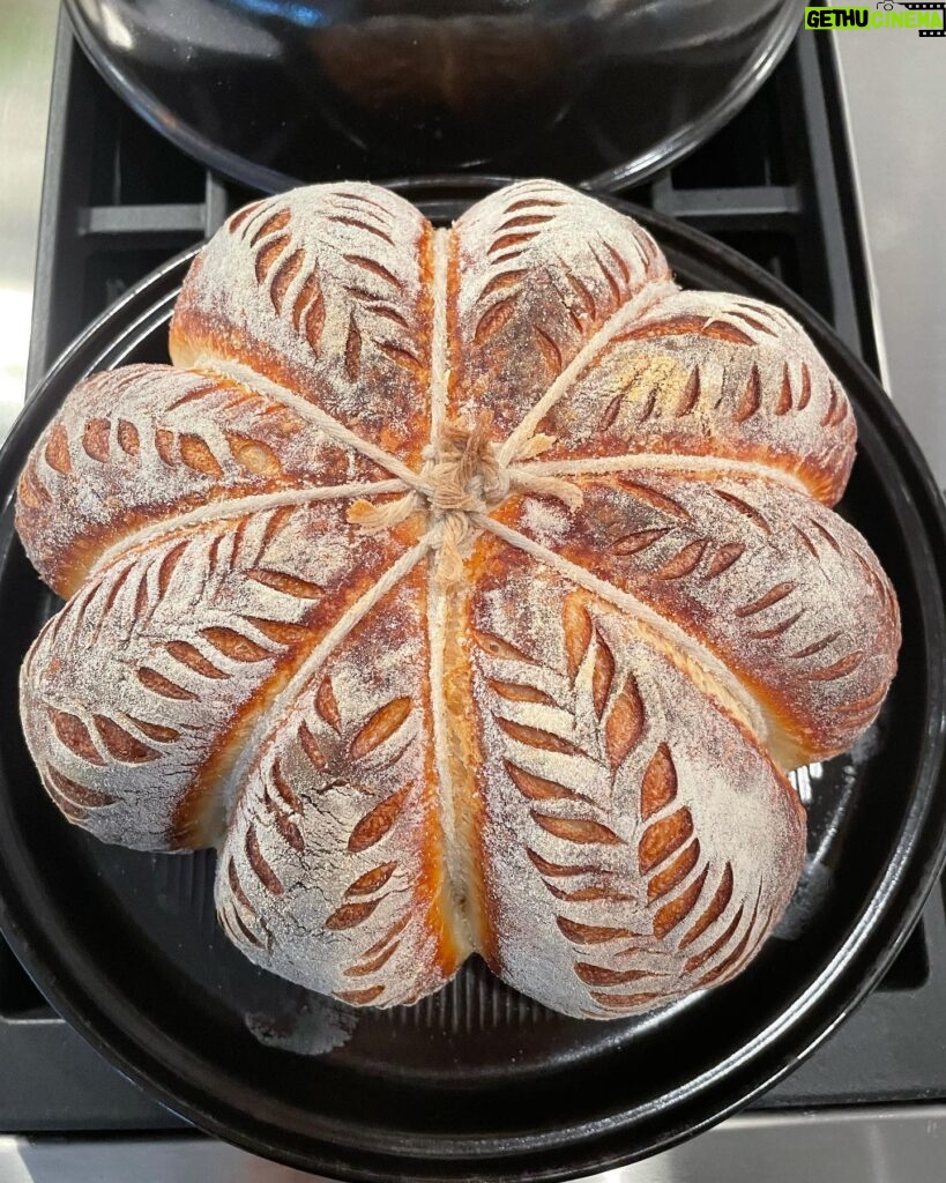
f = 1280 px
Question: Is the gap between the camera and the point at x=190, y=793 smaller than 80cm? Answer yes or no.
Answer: Yes

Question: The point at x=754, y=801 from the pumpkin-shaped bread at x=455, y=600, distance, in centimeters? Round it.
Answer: Roughly 10cm

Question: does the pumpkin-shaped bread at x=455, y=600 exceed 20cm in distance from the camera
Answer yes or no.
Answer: Yes

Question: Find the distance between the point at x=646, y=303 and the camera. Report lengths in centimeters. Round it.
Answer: Roughly 39cm

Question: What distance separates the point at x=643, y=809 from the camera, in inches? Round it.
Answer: Roughly 13in

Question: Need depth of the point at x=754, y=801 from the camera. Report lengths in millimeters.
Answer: Roughly 352mm

